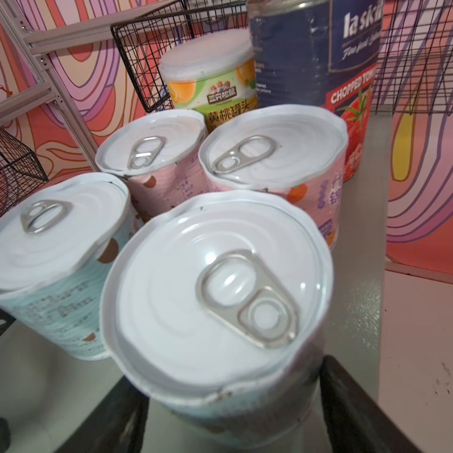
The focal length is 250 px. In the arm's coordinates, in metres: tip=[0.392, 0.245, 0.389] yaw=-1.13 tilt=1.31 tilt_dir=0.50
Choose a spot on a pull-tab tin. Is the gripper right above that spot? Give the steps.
Pull-tab tin: pixel (271, 332)
Going straight down, the gripper lands at: (227, 370)
Offset right in the image ≈ 0.020 m
Offset up in the image ≈ -0.005 m (as if seen from straight overhead; perspective puts the point's pixel above the landing spot)
Image right, in the arm's axes = (cos(yaw), sin(yaw)) = (cos(-1.13), sin(-1.13)) = (0.427, -0.904)
Image up, in the arm's axes = (-sin(yaw), cos(yaw)) = (0.904, 0.427)
Move = offset right · image right + offset up · image up = 0.020 · (0.427, -0.904) + (-0.005) · (0.904, 0.427) = (0.004, -0.020) m
Target = tip + move = (0.392, 0.245) + (0.004, -0.020) = (0.396, 0.225) m
Distance to move = √(0.004² + (-0.020)²) = 0.02040 m
Lined up (within 0.02 m)? 0.02040 ≥ 0.02, so no
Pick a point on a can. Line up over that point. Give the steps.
Can: pixel (42, 257)
Going straight down, the gripper lands at: (227, 370)
Offset right in the image ≈ -0.073 m
Offset up in the image ≈ 0.037 m
Image right, in the arm's axes = (cos(yaw), sin(yaw)) = (cos(-1.13), sin(-1.13)) = (0.427, -0.904)
Image up, in the arm's axes = (-sin(yaw), cos(yaw)) = (0.904, 0.427)
Move = offset right · image right + offset up · image up = -0.073 · (0.427, -0.904) + 0.037 · (0.904, 0.427) = (0.002, 0.082) m
Target = tip + move = (0.392, 0.245) + (0.002, 0.082) = (0.394, 0.327) m
Distance to move = √(0.002² + 0.082²) = 0.082 m
Already lined up (within 0.02 m)? 0.082 ≥ 0.02, so no
